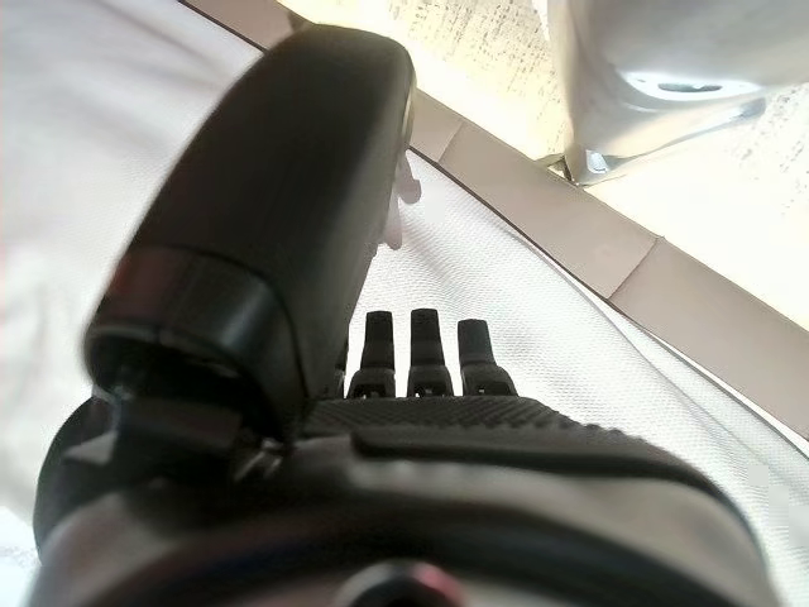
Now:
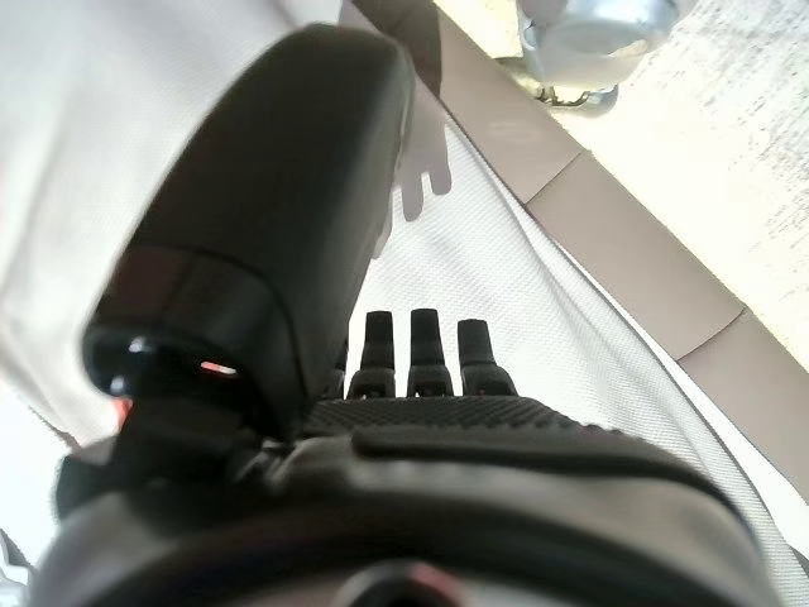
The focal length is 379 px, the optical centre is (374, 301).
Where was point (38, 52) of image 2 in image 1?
[115, 242]
